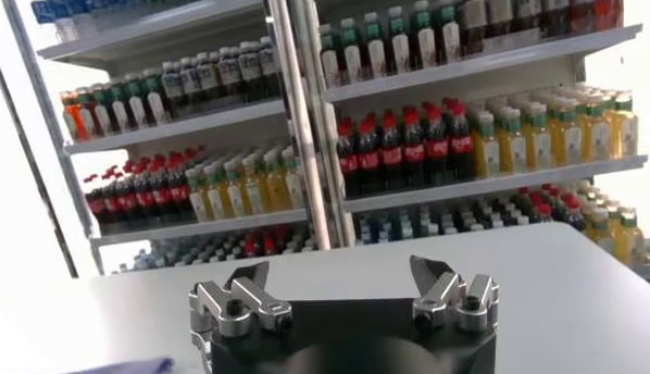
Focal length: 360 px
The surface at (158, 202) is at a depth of 1.31 meters.
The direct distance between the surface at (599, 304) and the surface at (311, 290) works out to 0.35 meters.
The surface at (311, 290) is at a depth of 0.53 meters.
